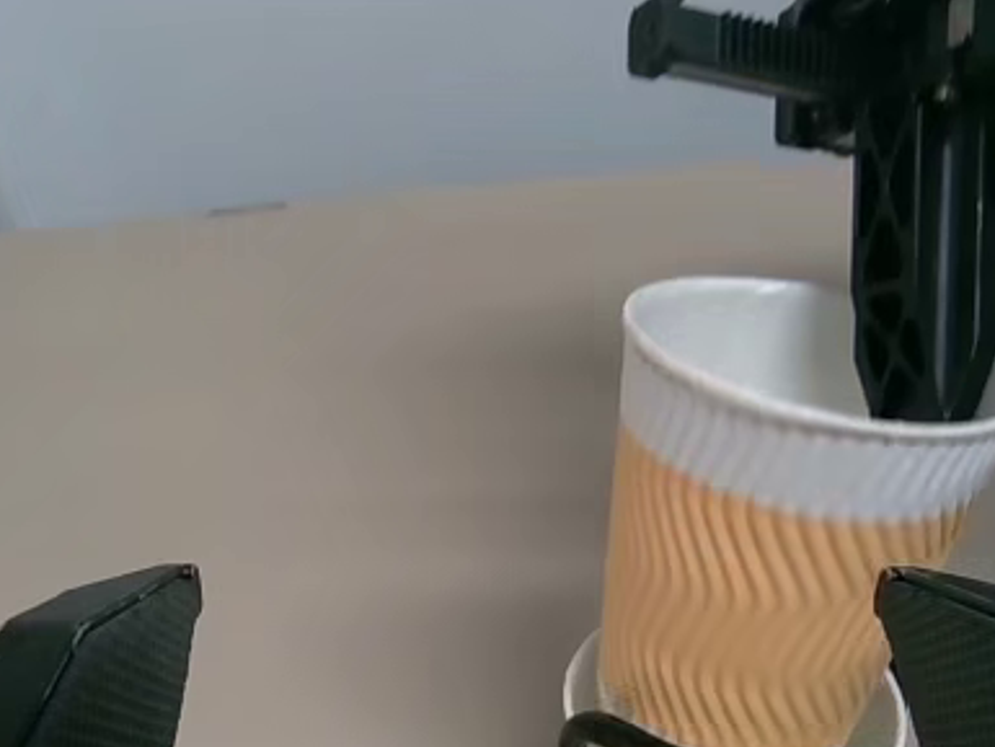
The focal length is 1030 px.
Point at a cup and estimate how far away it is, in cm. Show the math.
Position in the image: (766, 497)
Edges: (612, 510), (958, 534)
Apparent size = sqrt((958 - 612)^2 + (534 - 510)^2) = 347 px
Real size: about 5.8 cm
Distance from the camera = focal length * real size / apparent size = 1030 * 5.8 / 347 = 17.2 cm
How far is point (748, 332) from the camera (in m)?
0.204
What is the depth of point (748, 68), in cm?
18.3
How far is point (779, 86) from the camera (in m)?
0.188
